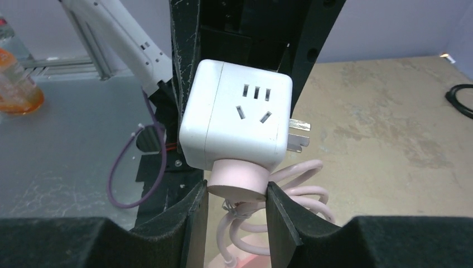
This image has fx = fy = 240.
The remaining forward travel before the fingers are even with the plug @ <233, 132> is 6 millimetres.
